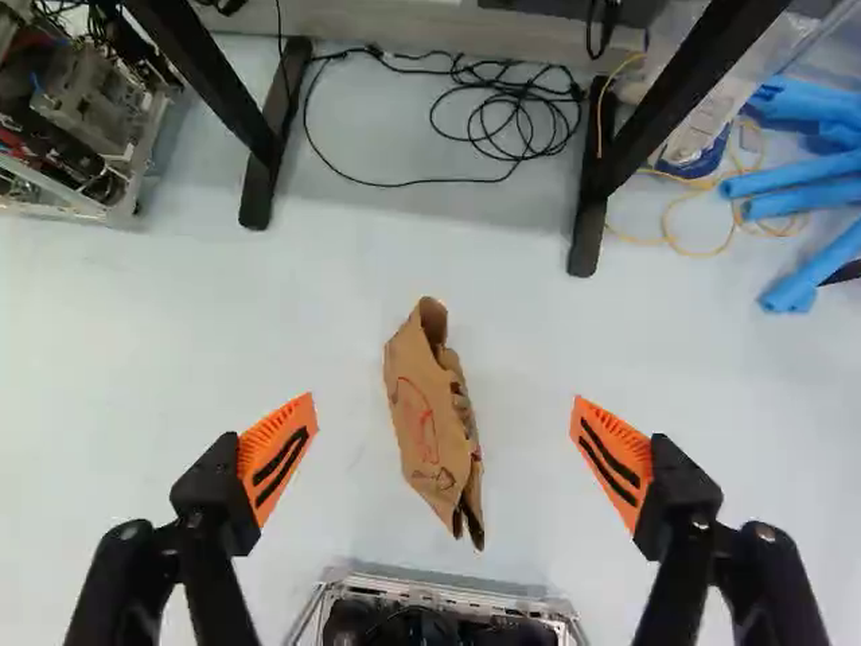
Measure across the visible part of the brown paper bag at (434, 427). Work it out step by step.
True size ≈ 35.9 cm
Edge pixels: (411, 314), (457, 538)
Apparent size = √((457 − 411)² + (538 − 314)²) = 229 px
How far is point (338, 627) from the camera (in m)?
0.63
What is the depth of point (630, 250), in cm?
86.3
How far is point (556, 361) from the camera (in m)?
0.83
